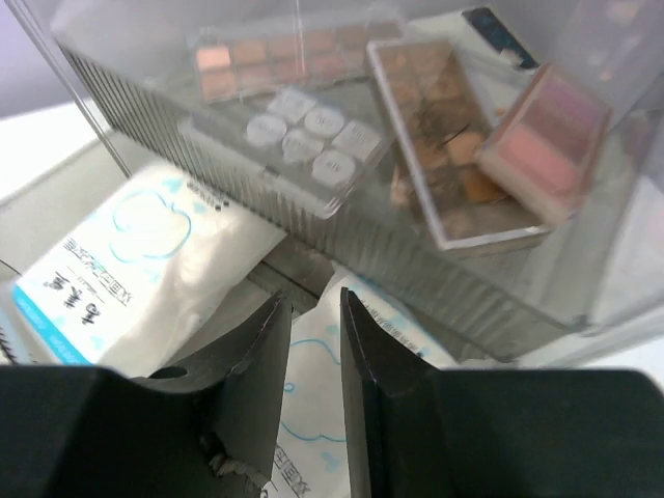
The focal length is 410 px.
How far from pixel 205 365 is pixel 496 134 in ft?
0.49

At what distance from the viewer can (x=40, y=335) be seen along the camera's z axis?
0.19m

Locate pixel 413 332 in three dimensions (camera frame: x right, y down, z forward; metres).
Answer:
(0.035, 0.033, 0.176)

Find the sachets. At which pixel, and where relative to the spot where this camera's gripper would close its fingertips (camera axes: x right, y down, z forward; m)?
(126,259), offset (-0.092, -0.014, 0.043)

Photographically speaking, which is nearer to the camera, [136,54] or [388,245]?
[388,245]

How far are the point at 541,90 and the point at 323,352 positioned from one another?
16.7 centimetres

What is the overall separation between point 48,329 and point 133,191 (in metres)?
0.08

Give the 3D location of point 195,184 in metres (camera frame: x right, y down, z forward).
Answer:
(-0.070, -0.036, 0.208)

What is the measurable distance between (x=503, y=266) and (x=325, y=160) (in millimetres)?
93

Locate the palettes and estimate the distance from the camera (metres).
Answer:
(446, 155), 0.185 metres

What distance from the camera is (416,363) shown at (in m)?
0.08

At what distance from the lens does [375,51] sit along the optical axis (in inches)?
8.32

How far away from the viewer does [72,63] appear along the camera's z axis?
0.19m

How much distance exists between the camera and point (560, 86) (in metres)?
0.21

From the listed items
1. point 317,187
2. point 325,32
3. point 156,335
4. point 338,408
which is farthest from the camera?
point 325,32

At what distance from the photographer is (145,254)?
19.3 centimetres

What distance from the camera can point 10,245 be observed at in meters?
0.22

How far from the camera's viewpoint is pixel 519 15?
430mm

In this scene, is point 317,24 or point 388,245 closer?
point 388,245
